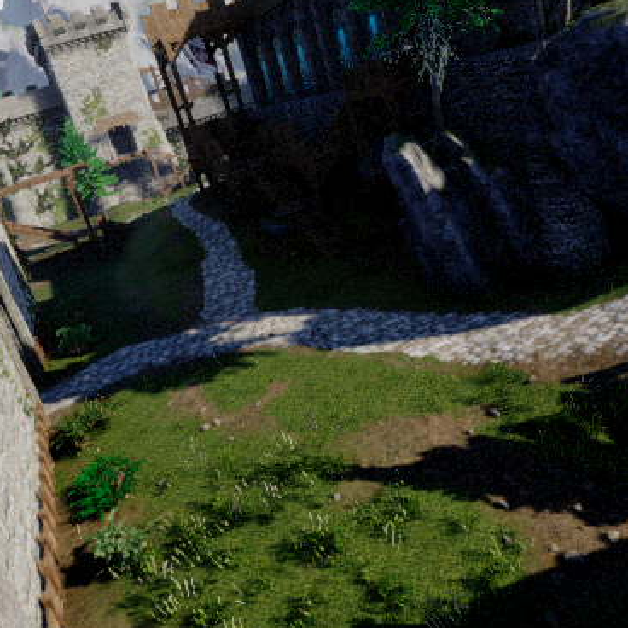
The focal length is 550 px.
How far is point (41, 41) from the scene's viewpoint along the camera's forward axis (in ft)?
186

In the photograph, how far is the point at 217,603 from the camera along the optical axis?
11.7 meters

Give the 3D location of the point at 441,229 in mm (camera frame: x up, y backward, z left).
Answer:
(3271, -20783, -4681)

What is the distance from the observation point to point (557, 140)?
17.9 metres

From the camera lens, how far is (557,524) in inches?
458

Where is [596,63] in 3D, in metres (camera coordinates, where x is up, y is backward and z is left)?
(7.13, -15.56, -7.92)

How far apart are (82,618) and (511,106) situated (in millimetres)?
21022

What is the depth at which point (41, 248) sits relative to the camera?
55.0m

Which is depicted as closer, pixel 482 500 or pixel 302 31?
pixel 482 500

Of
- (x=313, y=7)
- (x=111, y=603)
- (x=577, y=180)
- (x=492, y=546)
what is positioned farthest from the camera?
(x=313, y=7)

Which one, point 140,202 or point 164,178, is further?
point 164,178

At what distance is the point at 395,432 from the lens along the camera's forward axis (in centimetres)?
1549

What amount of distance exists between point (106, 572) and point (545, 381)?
39.6ft

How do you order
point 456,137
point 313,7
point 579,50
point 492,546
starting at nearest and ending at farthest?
point 492,546
point 579,50
point 456,137
point 313,7

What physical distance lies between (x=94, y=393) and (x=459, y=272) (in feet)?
50.2

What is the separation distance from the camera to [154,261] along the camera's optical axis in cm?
3501

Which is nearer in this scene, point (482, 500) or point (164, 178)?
point (482, 500)

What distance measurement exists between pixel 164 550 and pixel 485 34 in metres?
21.0

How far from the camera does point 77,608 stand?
41.2 ft

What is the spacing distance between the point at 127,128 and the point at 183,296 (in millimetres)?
45672

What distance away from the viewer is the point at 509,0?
19.6 m

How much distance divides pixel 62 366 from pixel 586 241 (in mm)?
22900

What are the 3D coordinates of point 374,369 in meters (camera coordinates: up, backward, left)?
(-1.71, -18.56, -1.90)
